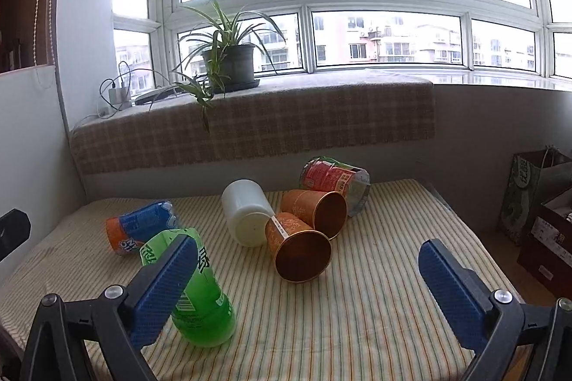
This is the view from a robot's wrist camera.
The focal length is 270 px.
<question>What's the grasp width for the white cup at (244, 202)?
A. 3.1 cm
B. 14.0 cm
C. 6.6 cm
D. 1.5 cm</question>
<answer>C</answer>
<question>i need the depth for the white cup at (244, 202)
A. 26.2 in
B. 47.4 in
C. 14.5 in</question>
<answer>C</answer>
